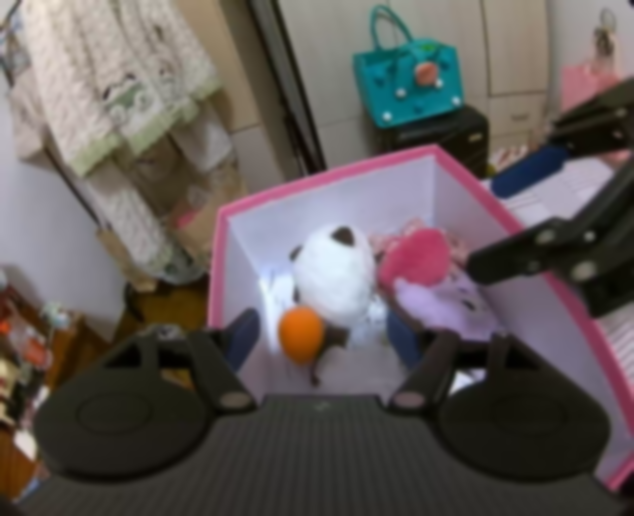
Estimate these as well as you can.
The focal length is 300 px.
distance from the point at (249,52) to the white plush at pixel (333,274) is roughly 40.1 inches
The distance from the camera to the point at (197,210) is 36.6 inches.
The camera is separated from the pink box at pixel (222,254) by 8.7 inches.
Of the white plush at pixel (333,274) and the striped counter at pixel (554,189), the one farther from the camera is the striped counter.
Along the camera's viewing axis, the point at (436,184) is 10.1 inches out.
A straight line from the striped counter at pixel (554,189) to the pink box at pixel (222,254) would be 16.8 inches long.
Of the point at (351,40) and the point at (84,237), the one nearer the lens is the point at (351,40).
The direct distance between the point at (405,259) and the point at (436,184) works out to 3.5 inches.
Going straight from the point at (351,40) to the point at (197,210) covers 29.2 inches.
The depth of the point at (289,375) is 9.3 inches.
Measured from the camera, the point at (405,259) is 8.7 inches away.
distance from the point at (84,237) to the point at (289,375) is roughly 48.0 inches
